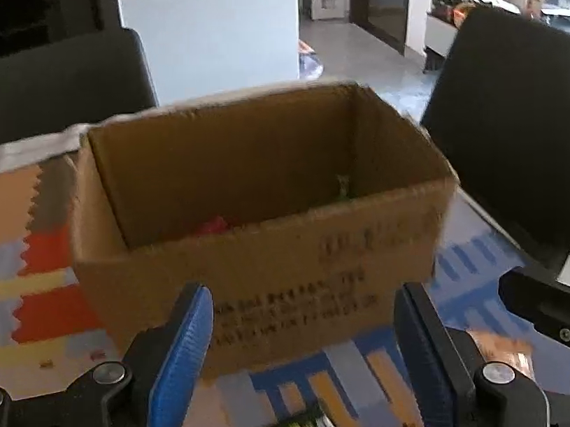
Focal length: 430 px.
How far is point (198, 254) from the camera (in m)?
0.215
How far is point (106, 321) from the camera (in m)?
0.225
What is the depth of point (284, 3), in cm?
138.6
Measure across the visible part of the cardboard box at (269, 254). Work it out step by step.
Physical span ~ 20.5 cm
Edges: (244, 97), (286, 359)
Apparent span = sqrt((286 - 244)**2 + (359 - 97)**2) = 265 px
